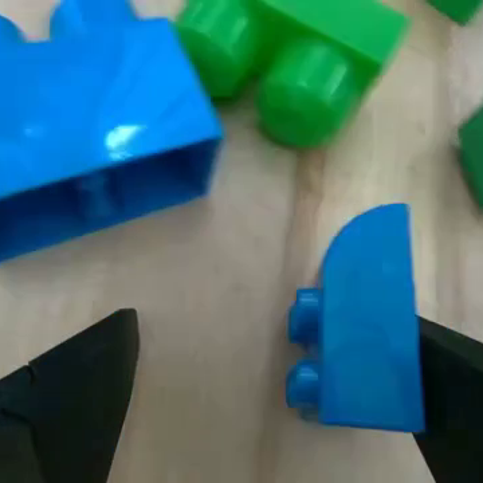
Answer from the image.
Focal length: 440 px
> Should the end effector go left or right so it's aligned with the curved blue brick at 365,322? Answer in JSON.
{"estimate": "right"}
